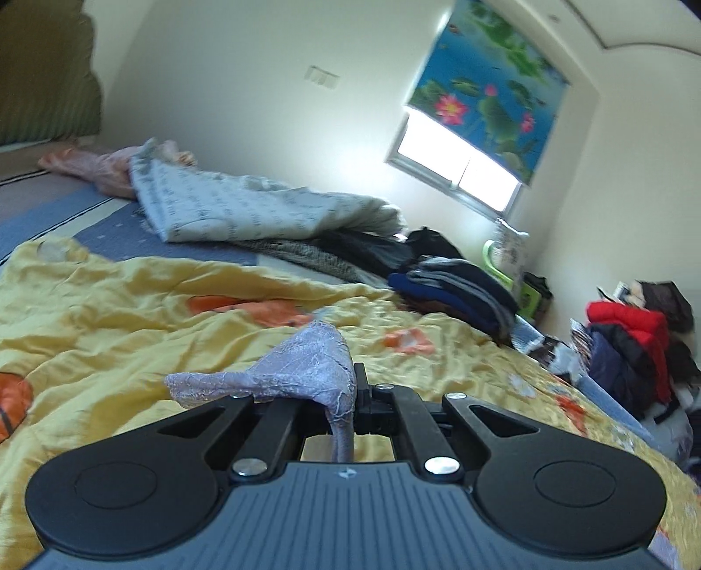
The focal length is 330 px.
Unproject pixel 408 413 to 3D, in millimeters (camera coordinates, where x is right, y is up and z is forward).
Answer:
(17, -33, 84)

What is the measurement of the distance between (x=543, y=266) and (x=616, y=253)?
739 mm

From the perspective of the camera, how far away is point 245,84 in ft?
4.928

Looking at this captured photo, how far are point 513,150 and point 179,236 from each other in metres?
2.386

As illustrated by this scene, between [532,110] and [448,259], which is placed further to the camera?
[532,110]

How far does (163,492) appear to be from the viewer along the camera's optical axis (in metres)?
0.046

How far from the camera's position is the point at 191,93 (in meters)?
1.431

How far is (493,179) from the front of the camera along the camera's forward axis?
2192mm

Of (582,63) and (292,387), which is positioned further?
(582,63)

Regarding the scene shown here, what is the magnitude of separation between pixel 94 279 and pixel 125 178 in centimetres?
55.1

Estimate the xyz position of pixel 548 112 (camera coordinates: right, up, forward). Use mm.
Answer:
(1640, 1452, 2000)

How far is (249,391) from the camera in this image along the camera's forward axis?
0.094 meters

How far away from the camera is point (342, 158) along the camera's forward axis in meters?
1.853

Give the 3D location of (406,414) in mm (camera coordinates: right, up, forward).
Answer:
(16, -33, 83)

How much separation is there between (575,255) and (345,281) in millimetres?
2378

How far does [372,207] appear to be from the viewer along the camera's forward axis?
1.045 meters

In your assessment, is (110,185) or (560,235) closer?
(110,185)

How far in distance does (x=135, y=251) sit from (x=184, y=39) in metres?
1.648

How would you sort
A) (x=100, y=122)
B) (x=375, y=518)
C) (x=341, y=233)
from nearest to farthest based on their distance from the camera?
(x=375, y=518) → (x=341, y=233) → (x=100, y=122)

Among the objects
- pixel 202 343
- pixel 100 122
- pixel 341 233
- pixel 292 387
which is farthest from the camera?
pixel 100 122

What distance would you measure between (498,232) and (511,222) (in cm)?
48.3

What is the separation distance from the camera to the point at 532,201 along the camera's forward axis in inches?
91.72

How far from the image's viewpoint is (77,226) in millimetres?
444
